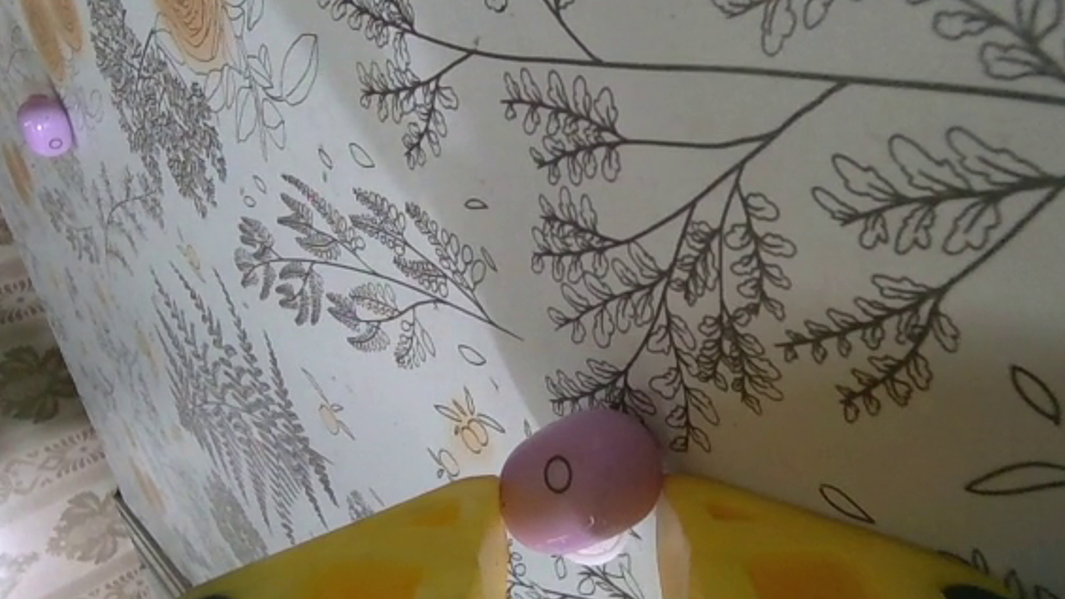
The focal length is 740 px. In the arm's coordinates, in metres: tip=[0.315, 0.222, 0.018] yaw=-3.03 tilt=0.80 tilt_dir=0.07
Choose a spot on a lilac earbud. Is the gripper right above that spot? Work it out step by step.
Lilac earbud: at (46, 119)
Where the gripper would land: (585, 511)
Offset right in the picture ≈ -0.265 m
Offset up in the picture ≈ 0.006 m
Picture right, in the arm's axes = (cos(yaw), sin(yaw)) = (cos(-3.03), sin(-3.03)) = (-0.994, -0.111)
Picture up, in the arm's axes = (-sin(yaw), cos(yaw)) = (0.111, -0.994)
Move = offset right × picture right + offset up × picture up = -0.265 × (-0.994, -0.111) + 0.006 × (0.111, -0.994) = (0.264, 0.023) m
Goal = tip + move = (0.315, 0.222) + (0.264, 0.023) = (0.579, 0.245) m
Distance to move = √(0.264² + 0.023²) = 0.265 m
Lined up (within 0.02 m)? 0.265 ≥ 0.02, so no
